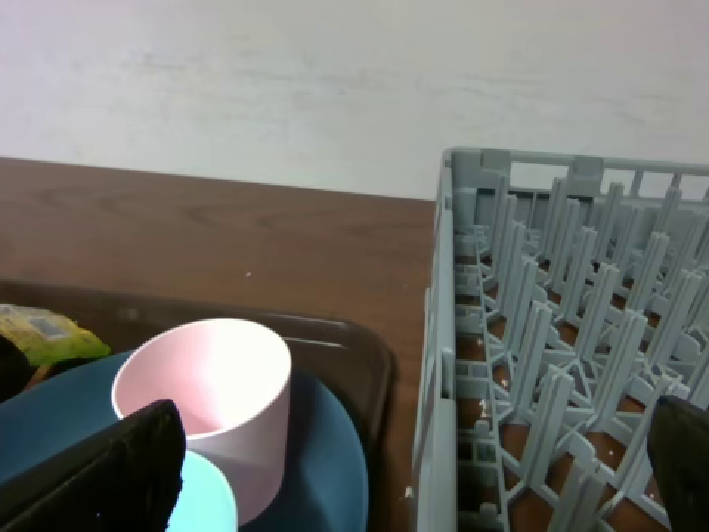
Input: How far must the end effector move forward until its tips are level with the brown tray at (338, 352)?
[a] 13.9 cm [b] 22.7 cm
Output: b
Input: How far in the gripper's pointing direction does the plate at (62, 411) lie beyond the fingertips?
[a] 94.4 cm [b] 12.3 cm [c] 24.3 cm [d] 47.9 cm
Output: b
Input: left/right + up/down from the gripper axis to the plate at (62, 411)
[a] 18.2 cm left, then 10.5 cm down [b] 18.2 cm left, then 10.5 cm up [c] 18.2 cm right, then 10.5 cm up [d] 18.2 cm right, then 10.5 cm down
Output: a
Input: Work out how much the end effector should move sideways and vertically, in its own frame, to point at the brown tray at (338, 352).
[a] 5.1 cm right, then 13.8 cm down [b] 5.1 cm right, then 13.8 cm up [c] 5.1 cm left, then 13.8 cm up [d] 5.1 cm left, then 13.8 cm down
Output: d
